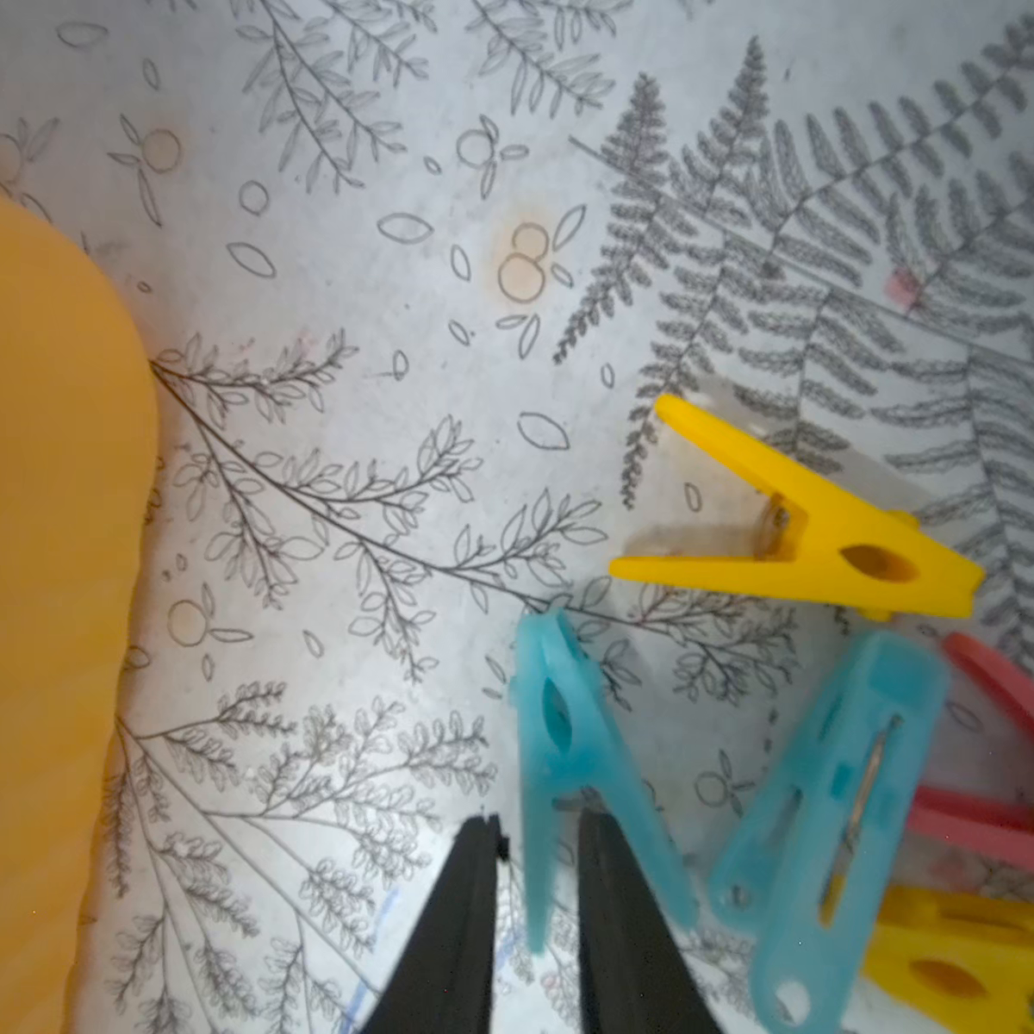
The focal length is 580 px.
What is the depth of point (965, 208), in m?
0.097
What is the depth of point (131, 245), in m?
0.118
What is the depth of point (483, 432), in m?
0.109
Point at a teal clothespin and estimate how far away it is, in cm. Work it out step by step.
Position in the image: (834, 794)
Endpoints: (751, 804), (894, 852)
Span in the image = √((894 − 751)² + (852 − 804)²) = 151 px
Physical span ≈ 2.3 cm
Distance = focal length × physical span ÷ span in the image = 580 × 2.3 ÷ 151 = 8.8 cm
